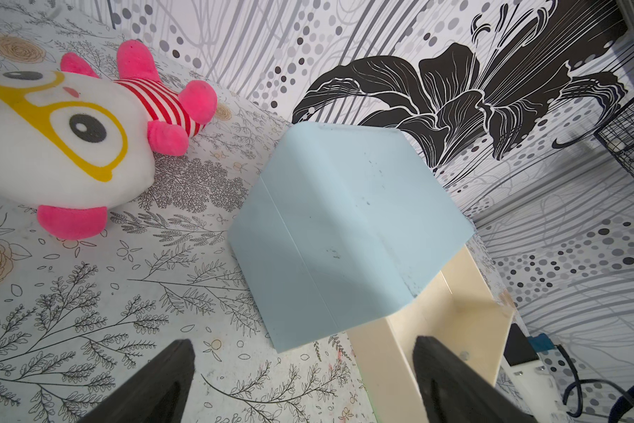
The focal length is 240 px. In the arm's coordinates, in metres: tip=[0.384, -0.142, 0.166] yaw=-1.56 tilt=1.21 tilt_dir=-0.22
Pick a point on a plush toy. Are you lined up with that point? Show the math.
Plush toy: at (60, 135)
Going straight down, the gripper lands at: (203, 384)
Error right in the image ≈ -0.148 m
Error up in the image ≈ 0.124 m
Image right, in the arm's axes = (cos(yaw), sin(yaw)) = (cos(-1.56), sin(-1.56)) = (0.011, -1.000)
Image up, in the arm's axes = (-sin(yaw), cos(yaw)) = (1.000, 0.011)
Move = error right × image right + error up × image up = -0.148 × (0.011, -1.000) + 0.124 × (1.000, 0.011) = (0.122, 0.149) m
New position = tip + move = (0.384, -0.142) + (0.122, 0.149) = (0.506, 0.007) m
Distance to move = √(0.122² + 0.149²) = 0.193 m
Lined up (within 0.02 m)? 0.193 ≥ 0.02, so no
